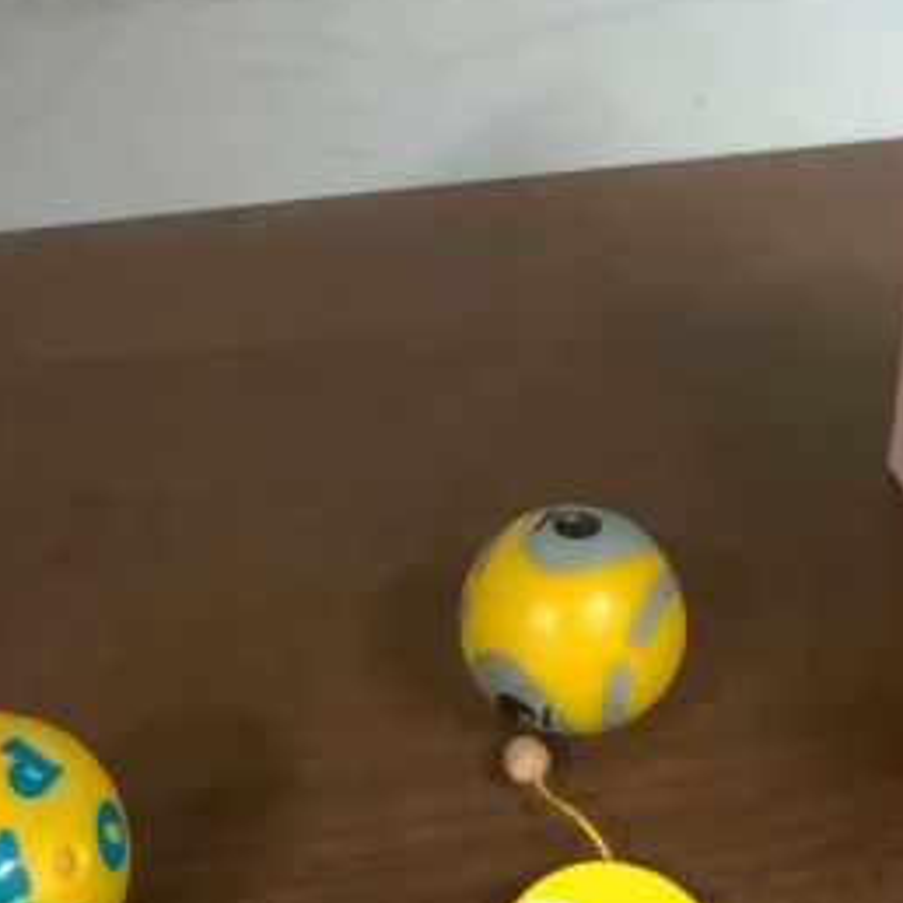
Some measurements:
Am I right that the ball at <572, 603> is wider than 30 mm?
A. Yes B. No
A
